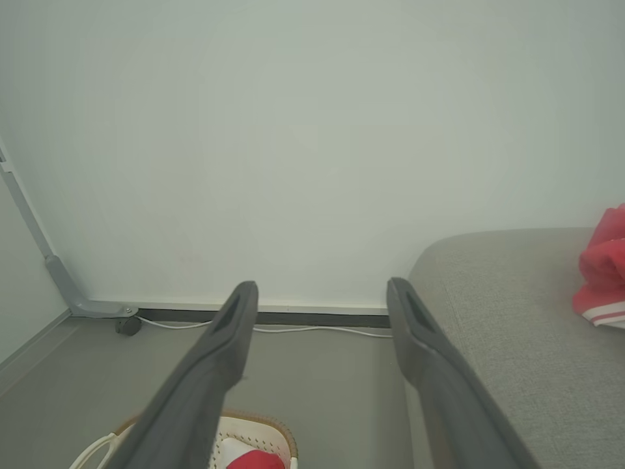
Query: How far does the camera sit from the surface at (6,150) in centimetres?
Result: 79.2 centimeters.
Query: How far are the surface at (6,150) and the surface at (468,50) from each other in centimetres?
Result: 106.0 centimeters.
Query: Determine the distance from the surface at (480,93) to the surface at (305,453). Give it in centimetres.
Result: 74.2 centimeters.
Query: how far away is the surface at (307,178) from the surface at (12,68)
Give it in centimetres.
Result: 69.1 centimeters.
